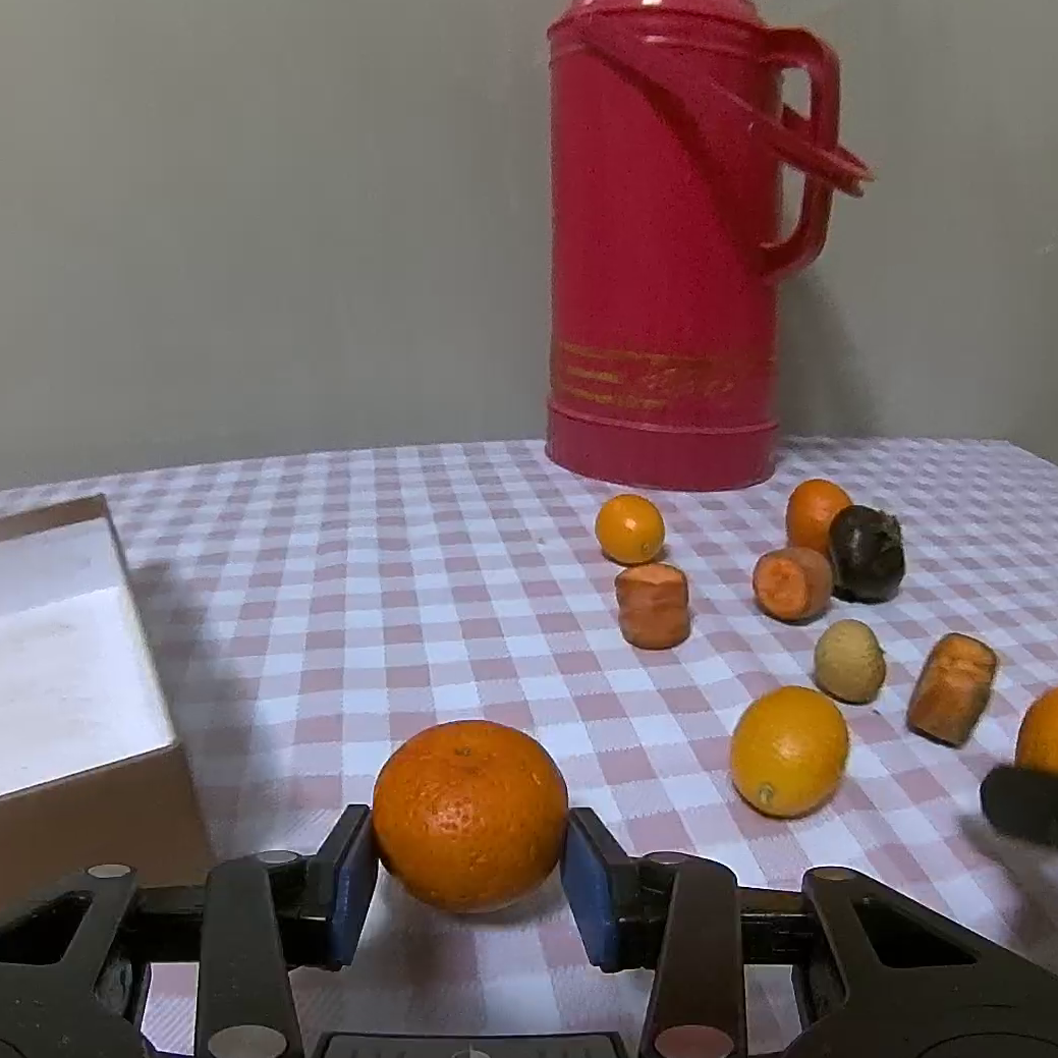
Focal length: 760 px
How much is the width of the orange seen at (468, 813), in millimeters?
I'd estimate 37 millimeters.
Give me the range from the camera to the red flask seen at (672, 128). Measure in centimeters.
The camera is 32.9 centimeters from the red flask seen at (672, 128).
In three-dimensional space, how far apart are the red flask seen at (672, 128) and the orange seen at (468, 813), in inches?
Around 14.8 inches.
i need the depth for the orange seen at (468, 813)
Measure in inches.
5.3 inches.
